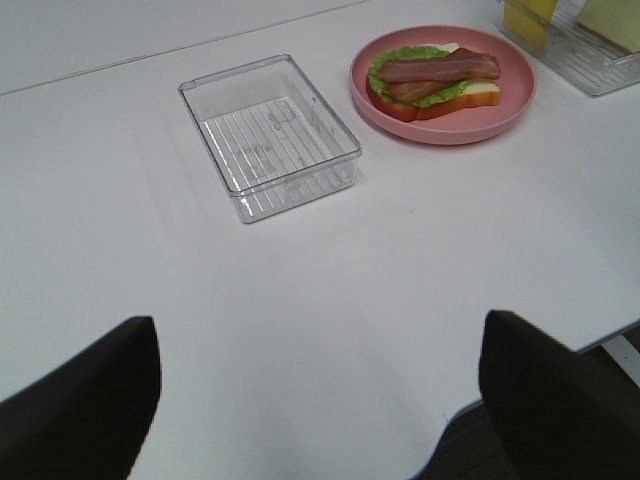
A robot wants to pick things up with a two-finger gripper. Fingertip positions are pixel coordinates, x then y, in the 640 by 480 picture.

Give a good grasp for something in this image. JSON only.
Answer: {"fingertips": [[294, 117], [332, 103]]}

